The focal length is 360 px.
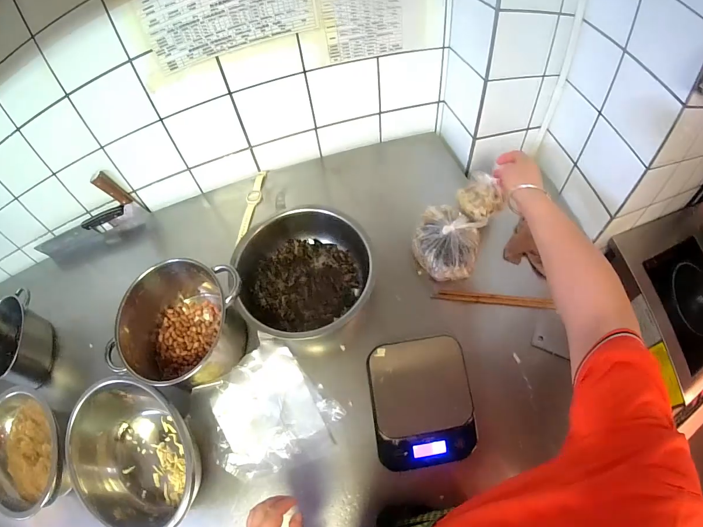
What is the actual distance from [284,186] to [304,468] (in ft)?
2.024

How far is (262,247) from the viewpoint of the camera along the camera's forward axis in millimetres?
673

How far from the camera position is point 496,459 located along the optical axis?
0.477m

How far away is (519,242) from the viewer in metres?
0.637

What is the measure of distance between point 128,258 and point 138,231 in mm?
77

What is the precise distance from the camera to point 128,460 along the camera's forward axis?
0.494m

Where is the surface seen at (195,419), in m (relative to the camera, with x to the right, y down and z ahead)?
(-0.265, 0.266, 0.525)

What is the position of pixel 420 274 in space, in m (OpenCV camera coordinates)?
(0.127, 0.020, 0.648)

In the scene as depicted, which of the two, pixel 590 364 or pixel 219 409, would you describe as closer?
pixel 590 364

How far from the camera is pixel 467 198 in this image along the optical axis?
643mm

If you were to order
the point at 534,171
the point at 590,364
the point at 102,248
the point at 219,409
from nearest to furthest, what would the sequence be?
the point at 590,364 < the point at 534,171 < the point at 219,409 < the point at 102,248

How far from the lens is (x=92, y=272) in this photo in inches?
30.07

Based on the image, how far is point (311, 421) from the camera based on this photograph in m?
0.528

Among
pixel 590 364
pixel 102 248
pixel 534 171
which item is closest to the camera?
pixel 590 364

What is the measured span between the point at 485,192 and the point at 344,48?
1.243 feet

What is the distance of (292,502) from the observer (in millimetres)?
359

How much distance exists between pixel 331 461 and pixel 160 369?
1.147 feet

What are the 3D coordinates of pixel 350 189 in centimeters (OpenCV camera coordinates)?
(-0.1, -17.4, 83.2)

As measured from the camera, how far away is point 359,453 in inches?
19.61

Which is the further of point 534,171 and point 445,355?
point 445,355

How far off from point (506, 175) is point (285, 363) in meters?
0.446

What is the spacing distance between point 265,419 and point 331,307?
0.222 m

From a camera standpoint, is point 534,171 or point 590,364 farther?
point 534,171
